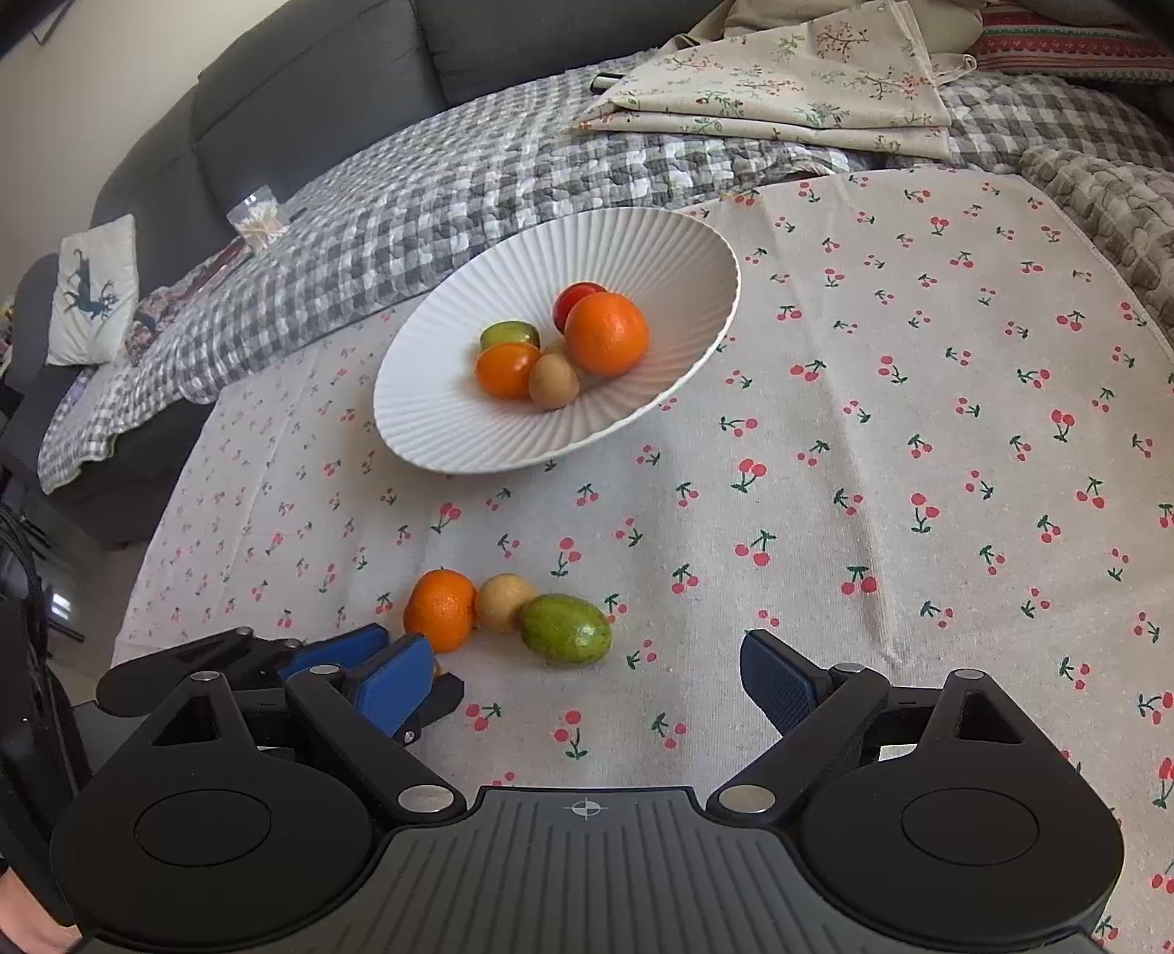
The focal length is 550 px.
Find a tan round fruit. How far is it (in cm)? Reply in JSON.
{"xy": [503, 601], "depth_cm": 21.5}
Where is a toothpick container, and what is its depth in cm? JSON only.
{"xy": [257, 217], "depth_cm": 55.6}
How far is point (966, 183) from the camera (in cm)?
24.9
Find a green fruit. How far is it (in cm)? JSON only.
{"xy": [566, 629], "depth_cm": 19.9}
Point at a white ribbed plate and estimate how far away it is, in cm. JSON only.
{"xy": [660, 243], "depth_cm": 29.5}
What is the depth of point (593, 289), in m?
0.280
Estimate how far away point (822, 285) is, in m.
0.272
